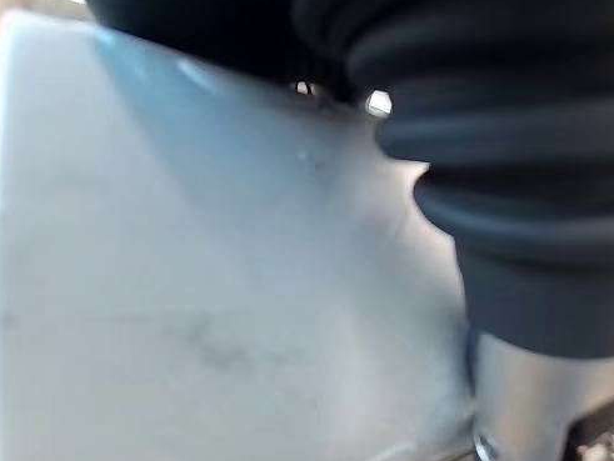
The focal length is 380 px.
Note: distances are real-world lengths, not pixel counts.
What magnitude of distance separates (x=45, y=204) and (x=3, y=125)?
0.048ft

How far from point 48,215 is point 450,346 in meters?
0.086

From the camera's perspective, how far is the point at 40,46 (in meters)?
0.069

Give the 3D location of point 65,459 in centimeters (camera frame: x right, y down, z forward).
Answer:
(-4.5, 4.2, 7.1)

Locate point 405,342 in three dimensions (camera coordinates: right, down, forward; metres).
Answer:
(0.023, 0.025, 0.084)

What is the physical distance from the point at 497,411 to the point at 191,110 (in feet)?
0.300

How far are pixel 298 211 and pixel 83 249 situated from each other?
0.042 metres

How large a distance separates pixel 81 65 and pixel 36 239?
0.033 metres

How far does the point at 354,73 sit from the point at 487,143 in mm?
32

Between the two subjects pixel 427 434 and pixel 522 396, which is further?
pixel 427 434

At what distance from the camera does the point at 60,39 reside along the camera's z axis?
0.234 ft

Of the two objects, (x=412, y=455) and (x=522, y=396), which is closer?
(x=522, y=396)

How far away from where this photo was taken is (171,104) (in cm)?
8.3

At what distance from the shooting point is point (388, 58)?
0.070 m

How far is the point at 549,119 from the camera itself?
56mm

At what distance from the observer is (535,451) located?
0.077 metres

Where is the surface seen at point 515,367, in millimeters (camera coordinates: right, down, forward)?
(40, 26, 69)

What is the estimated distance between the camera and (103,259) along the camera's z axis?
7.7 centimetres

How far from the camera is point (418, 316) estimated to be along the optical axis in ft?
0.267

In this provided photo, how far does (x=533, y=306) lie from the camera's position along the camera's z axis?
0.200 ft
